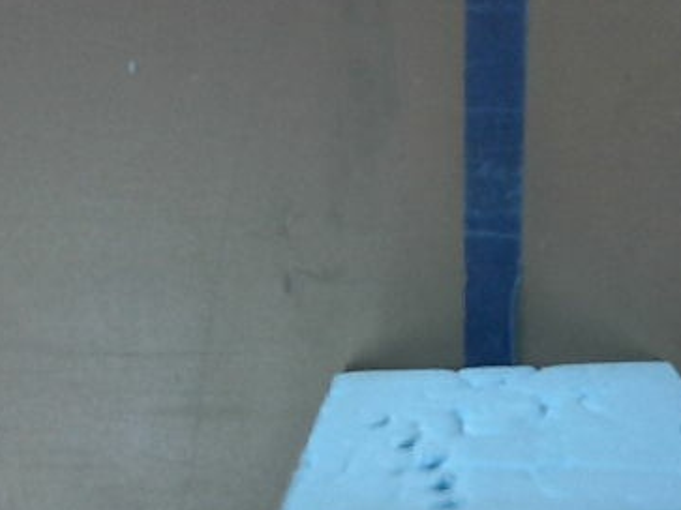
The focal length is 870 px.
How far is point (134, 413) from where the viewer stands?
168 mm

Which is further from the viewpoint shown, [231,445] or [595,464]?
[231,445]

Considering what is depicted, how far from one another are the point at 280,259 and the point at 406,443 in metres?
0.046

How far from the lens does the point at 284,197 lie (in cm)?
15.5

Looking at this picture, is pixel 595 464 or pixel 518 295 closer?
pixel 595 464

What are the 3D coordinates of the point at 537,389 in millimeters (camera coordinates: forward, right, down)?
(142, 33, 22)

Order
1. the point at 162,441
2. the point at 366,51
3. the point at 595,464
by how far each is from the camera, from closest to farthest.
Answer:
the point at 595,464 < the point at 366,51 < the point at 162,441

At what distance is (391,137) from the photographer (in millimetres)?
150

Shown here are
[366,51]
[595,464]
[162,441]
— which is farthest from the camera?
[162,441]

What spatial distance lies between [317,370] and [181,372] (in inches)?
1.00

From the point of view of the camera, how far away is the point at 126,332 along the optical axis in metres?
0.165

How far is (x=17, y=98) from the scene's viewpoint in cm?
15.9

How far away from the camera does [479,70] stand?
0.478 feet

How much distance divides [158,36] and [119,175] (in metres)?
0.025

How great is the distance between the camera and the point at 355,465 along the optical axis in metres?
0.120

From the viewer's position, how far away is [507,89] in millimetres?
145

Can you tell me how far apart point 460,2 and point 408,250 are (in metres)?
0.042

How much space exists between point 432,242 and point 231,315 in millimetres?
39

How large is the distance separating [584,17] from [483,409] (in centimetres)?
6.6

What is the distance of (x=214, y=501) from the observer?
0.169m

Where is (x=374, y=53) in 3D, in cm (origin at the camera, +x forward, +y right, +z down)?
(14.8, 0.6, -3.3)

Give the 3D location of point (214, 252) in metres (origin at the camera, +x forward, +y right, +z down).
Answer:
(0.159, -0.022, 0.000)
